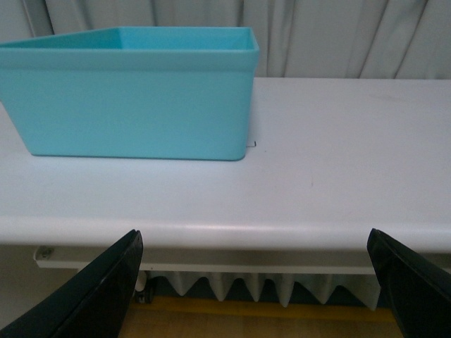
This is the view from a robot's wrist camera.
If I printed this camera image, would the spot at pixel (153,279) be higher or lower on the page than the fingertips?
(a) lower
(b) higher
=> a
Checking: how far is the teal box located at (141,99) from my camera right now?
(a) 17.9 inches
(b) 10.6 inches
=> b
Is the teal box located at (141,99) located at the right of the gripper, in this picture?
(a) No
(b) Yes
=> a
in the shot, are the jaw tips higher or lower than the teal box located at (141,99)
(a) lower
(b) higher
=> a
